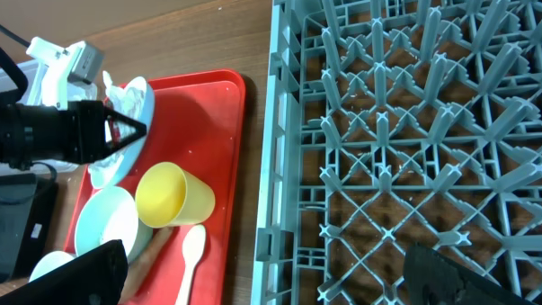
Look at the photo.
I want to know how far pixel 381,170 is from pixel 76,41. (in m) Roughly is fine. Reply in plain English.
Going straight from pixel 381,170 to pixel 76,41 covers 0.72 m.
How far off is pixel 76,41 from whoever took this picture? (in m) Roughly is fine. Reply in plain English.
From where the picture was taken, pixel 76,41 is about 0.66 m away.
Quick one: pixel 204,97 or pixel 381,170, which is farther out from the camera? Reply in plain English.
In this photo, of pixel 381,170 and pixel 204,97, the more distant one is pixel 204,97.
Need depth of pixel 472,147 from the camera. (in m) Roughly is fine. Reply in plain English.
The depth at pixel 472,147 is 0.31 m.
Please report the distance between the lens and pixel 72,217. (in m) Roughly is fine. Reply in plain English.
The photo places pixel 72,217 at a depth of 0.50 m.
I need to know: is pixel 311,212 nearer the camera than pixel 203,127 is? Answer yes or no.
yes
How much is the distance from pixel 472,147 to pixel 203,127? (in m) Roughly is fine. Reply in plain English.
The Euclidean distance from pixel 472,147 to pixel 203,127 measures 0.35 m.
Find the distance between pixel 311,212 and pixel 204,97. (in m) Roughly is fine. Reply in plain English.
As the crow flies, pixel 311,212 to pixel 204,97 is 0.25 m.
